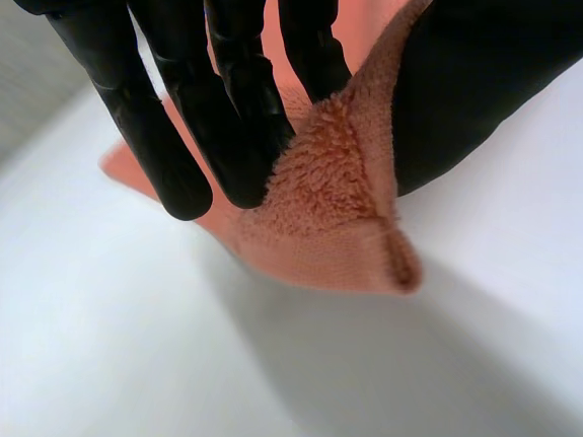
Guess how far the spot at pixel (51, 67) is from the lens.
I'd say 56.8 centimetres.
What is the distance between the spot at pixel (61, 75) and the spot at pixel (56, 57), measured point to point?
roughly 2.6 centimetres
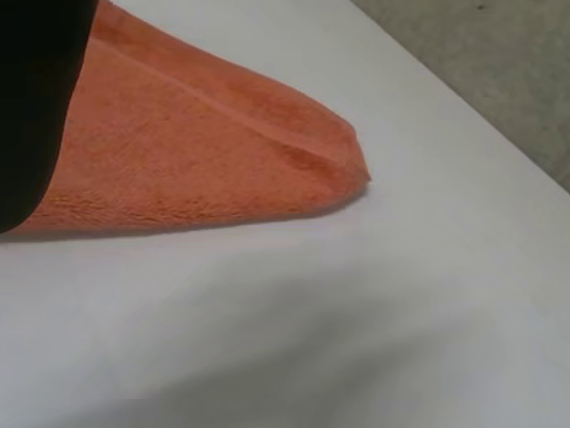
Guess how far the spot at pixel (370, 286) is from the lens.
I'd say 31.6 centimetres.
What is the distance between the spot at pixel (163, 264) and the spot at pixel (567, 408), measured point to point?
roughly 23.6 centimetres
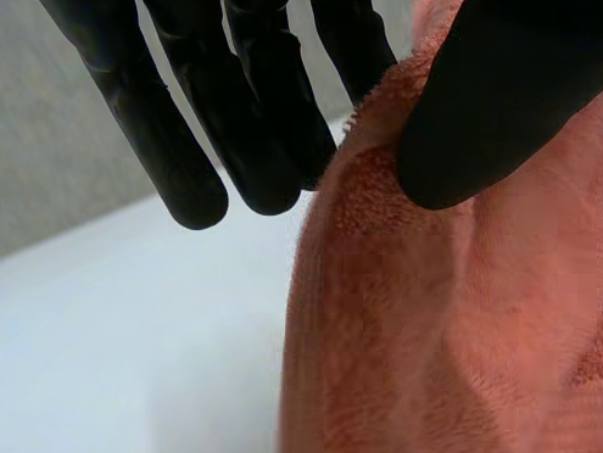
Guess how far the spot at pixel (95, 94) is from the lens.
I'd say 65.8 centimetres.
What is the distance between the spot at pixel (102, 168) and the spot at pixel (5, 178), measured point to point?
roughly 12.1 centimetres
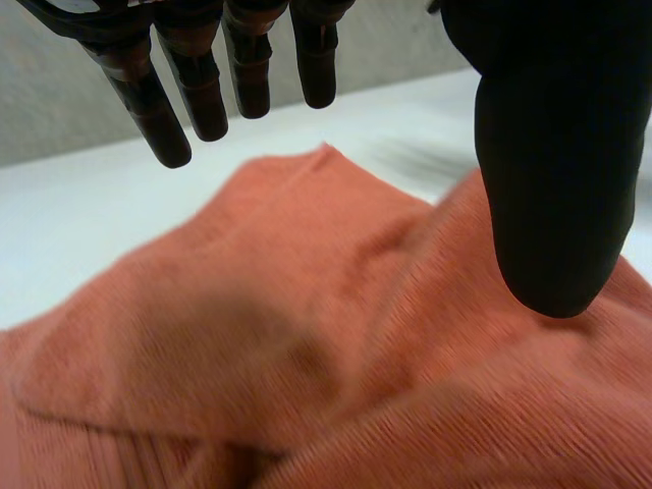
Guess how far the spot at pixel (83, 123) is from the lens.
I'd say 66.5 centimetres.
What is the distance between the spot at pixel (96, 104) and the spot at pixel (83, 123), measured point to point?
roughly 4.0 centimetres
